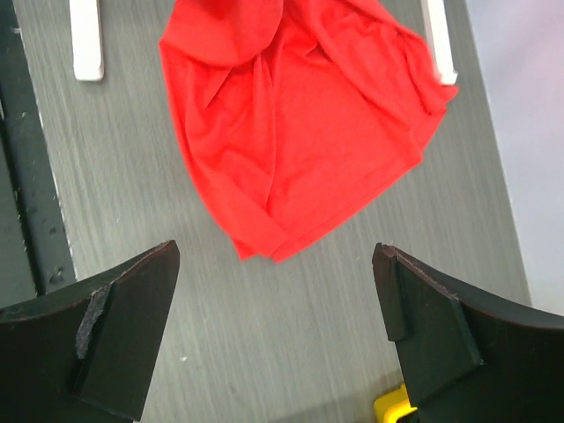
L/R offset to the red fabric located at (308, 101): Right 39 millimeters
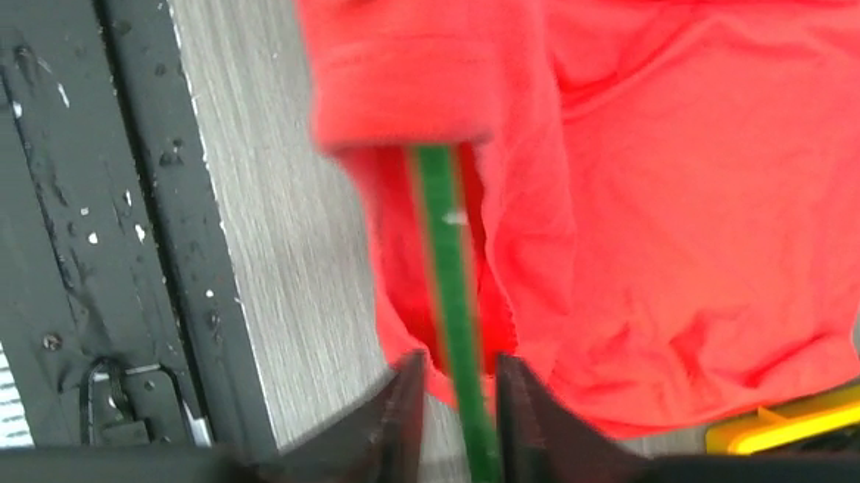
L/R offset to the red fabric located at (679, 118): Right 161 millimeters
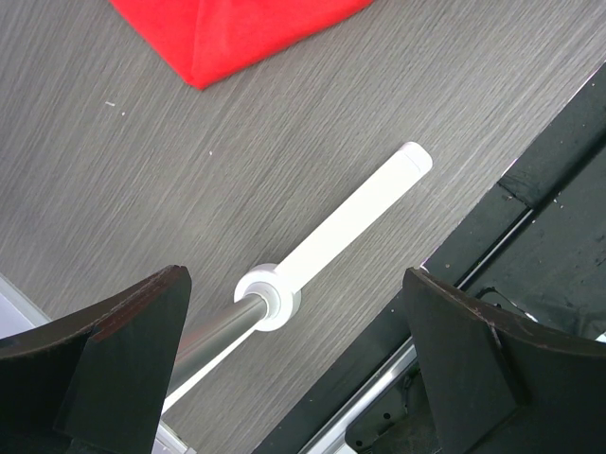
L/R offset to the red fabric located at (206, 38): Left 77 millimeters
